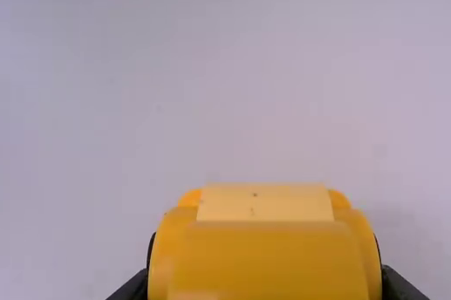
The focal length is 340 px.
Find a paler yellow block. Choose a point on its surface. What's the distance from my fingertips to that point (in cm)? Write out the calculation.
Where the fingertips would meet: pixel (265, 287), depth ≈ 9.5 cm
Paler yellow block: pixel (264, 270), depth ≈ 6.5 cm
Ahead = object depth − fingertip depth = 6.5 − 9.5 = -3.0 cm
Right of the fingertips ≈ 0.0 cm
Down from the fingertips ≈ -1.4 cm
Straight-line distance = √(ahead² + right² + down²) = √((-3.0)² + 0.0² + (-1.4)²) = 3.3 cm
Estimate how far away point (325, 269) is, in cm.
6.6
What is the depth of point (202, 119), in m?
0.14
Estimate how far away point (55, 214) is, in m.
0.13
